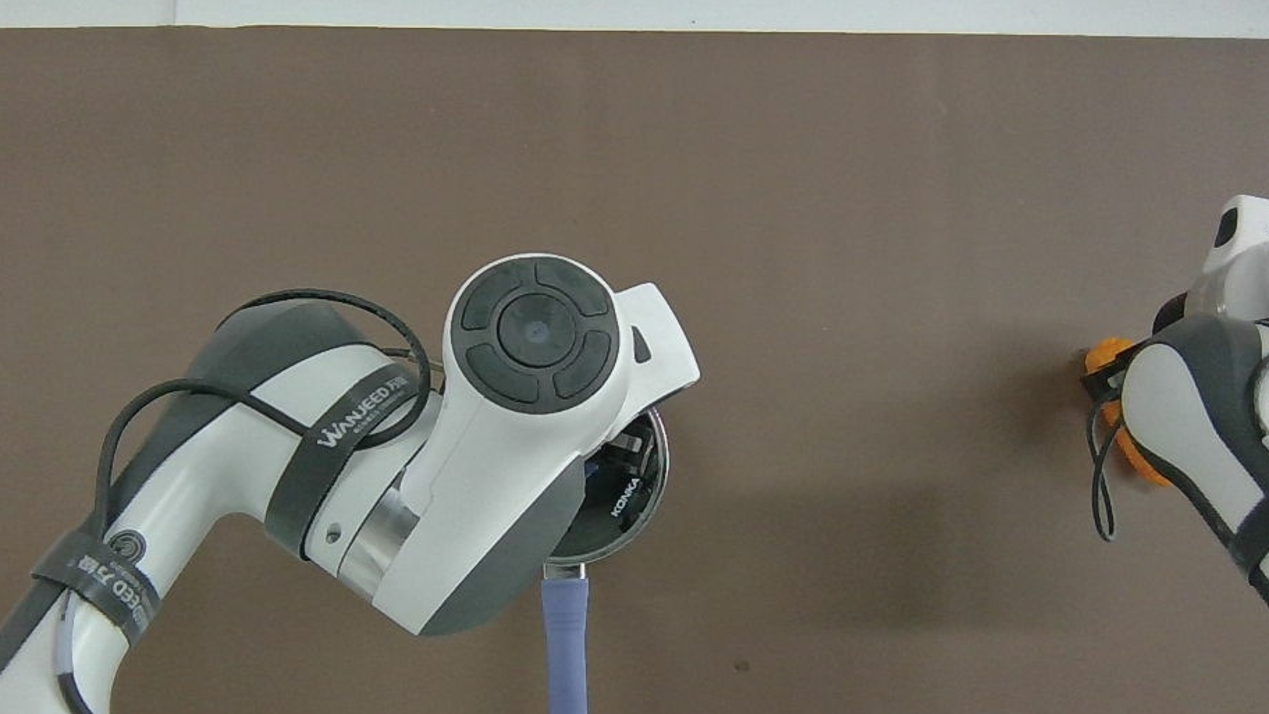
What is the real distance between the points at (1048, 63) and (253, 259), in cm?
78.9
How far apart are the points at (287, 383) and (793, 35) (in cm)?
70.9
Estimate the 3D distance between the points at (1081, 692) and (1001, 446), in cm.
22.8
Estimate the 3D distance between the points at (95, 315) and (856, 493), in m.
0.722
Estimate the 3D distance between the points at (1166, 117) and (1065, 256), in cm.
18.2
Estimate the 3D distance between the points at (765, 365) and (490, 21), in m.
0.429
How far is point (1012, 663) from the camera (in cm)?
85.4
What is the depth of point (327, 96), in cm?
92.3
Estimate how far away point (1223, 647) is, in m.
0.855
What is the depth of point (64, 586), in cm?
37.0
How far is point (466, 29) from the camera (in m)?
0.931
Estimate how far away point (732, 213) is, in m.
0.904
